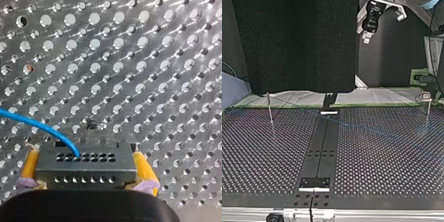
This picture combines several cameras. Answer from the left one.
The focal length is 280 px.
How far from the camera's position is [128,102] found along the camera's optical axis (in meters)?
0.259

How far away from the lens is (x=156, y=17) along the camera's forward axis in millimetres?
231

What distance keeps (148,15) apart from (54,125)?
0.129 meters

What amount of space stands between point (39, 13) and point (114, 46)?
0.068 m

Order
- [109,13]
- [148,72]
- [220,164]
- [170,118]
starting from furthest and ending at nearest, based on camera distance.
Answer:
1. [220,164]
2. [170,118]
3. [148,72]
4. [109,13]

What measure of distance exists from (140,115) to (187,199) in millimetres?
113

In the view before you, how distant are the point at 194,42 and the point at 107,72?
7.5 centimetres

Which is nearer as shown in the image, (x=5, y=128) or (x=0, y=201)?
(x=5, y=128)

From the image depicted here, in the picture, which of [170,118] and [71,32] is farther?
[170,118]

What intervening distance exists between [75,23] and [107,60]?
4.1 cm

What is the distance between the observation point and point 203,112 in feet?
0.873

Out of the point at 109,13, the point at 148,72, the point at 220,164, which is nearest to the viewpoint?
the point at 109,13

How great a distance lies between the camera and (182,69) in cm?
25.0

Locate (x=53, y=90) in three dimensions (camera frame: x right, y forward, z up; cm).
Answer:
(-5.3, 25.3, 1.8)

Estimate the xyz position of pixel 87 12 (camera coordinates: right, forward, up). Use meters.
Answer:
(-0.019, 0.228, 0.080)

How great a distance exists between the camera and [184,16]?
232 mm

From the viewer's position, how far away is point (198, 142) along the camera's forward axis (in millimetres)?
279

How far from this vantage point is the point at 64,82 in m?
0.250

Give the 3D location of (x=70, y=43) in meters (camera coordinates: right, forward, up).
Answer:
(-0.034, 0.236, 0.057)

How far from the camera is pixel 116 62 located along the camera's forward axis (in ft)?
0.802

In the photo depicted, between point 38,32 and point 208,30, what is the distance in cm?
13.9

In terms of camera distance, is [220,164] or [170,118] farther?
[220,164]

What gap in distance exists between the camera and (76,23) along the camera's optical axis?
0.231 metres
